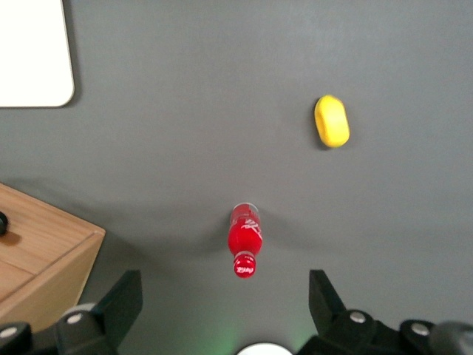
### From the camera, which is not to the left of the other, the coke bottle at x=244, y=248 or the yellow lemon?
The yellow lemon

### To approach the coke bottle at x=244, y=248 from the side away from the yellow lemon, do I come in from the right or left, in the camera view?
Left

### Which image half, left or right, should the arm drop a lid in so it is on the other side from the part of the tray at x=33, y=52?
Right

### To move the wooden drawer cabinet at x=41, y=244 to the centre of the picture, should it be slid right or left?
Right

